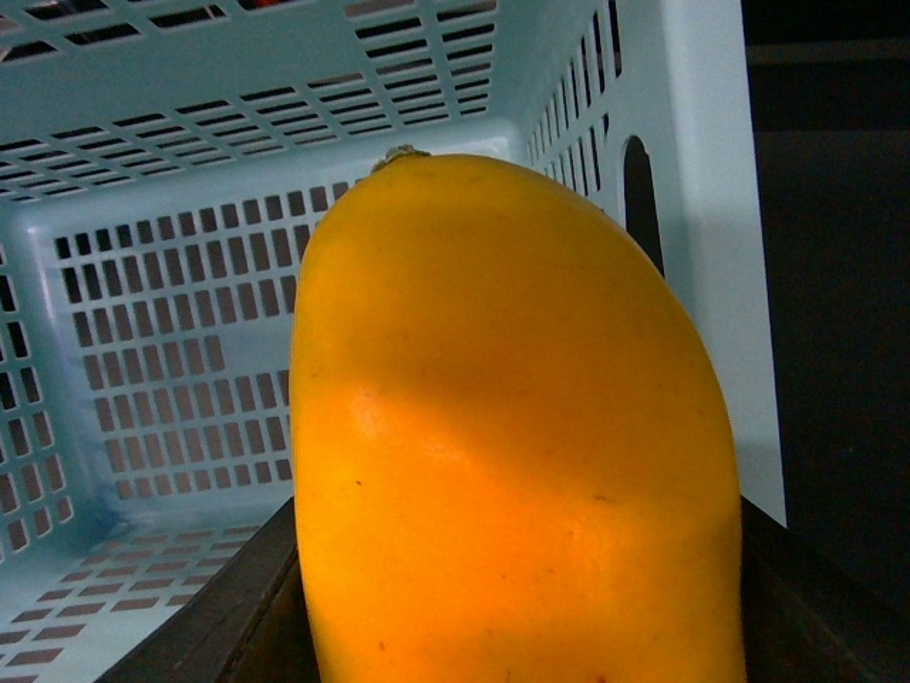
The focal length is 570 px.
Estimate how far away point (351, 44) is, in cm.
20.7
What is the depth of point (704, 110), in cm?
11.8
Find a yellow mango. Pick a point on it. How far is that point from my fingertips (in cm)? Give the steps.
Where the fingertips would meet: at (500, 475), depth ~ 10.0 cm
Yellow mango: at (516, 490), depth ~ 6.2 cm
Ahead = object depth - fingertip depth = 6.2 - 10.0 = -3.8 cm
Right of the fingertips ~ -0.1 cm
Down from the fingertips ~ -0.7 cm
Total distance = sqrt(ahead**2 + right**2 + down**2) = sqrt((-3.8)**2 + (-0.1)**2 + (-0.7)**2) = 3.9 cm
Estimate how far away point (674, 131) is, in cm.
12.3
